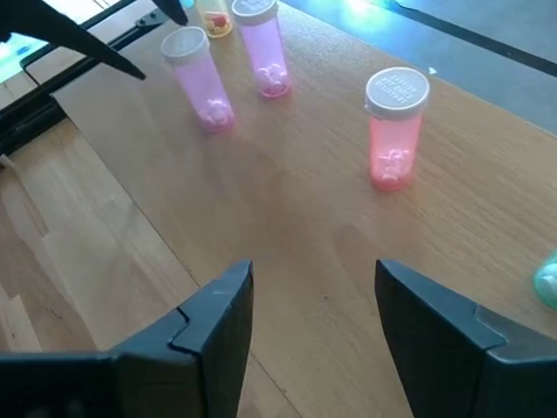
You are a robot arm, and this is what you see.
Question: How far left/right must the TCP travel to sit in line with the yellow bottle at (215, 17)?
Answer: left: 2.7 inches

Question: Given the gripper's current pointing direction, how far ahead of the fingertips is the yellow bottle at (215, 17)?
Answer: 9.5 inches

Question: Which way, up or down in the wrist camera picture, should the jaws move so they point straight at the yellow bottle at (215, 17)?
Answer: up

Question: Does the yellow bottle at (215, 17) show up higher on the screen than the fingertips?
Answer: yes

